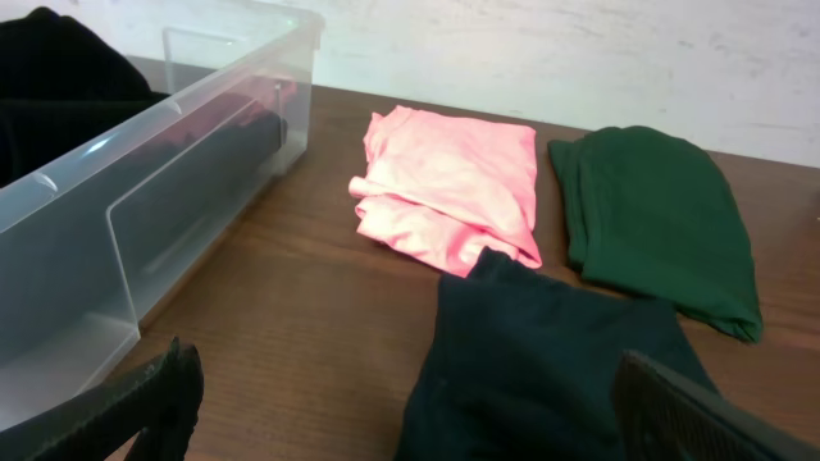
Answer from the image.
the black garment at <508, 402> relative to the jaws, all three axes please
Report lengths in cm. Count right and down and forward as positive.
[+5.4, +10.6, +9.2]

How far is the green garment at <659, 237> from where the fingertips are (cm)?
32.2

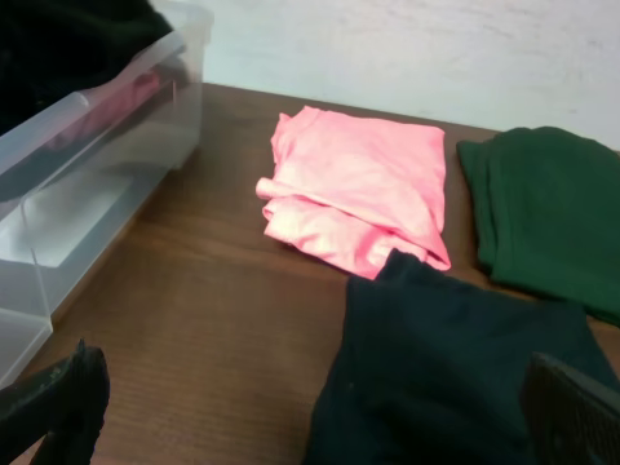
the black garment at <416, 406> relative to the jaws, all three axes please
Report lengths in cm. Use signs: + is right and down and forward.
[+5.4, +10.6, +9.2]

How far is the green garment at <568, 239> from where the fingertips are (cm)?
32.2

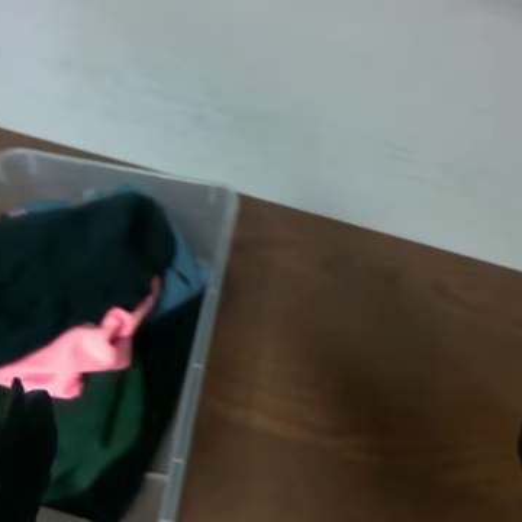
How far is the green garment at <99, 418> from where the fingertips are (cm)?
34.7

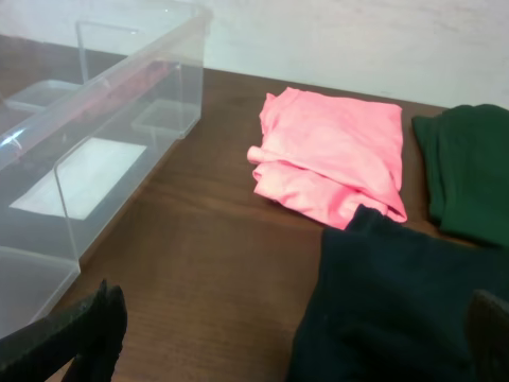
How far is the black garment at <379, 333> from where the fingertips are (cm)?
15.0

